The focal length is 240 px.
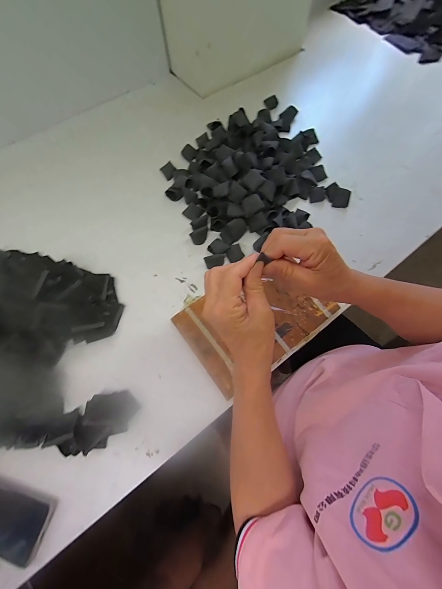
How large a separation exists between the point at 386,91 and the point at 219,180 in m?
0.885

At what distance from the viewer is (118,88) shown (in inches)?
28.91

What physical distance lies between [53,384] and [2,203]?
0.694m

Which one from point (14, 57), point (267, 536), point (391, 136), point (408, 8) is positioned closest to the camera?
point (267, 536)

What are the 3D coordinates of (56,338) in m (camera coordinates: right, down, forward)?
(-0.286, 0.076, 0.417)

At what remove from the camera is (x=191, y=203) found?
1.775ft

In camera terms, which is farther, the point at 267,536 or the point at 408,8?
the point at 408,8

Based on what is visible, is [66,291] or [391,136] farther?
[391,136]

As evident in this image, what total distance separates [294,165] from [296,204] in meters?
0.104

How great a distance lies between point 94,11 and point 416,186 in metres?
0.900

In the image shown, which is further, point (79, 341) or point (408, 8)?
point (408, 8)

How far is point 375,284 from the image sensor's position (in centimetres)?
28.6

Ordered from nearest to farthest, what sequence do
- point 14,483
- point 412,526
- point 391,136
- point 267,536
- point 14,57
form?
point 412,526, point 267,536, point 14,483, point 14,57, point 391,136

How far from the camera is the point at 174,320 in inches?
17.85

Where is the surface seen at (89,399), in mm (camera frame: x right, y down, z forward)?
(-213, 170, 390)

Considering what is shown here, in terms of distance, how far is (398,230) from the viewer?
1.774ft

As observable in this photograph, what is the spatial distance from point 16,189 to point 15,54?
0.342 m

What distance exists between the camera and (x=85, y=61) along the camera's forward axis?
0.671 meters

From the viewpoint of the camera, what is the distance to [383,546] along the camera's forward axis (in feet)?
0.488

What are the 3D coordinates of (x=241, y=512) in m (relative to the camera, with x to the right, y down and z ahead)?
(0.021, 0.221, 0.244)

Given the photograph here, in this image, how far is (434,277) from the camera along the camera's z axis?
1529 mm

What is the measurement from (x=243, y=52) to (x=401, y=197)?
3.327ft

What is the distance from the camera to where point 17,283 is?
0.387m
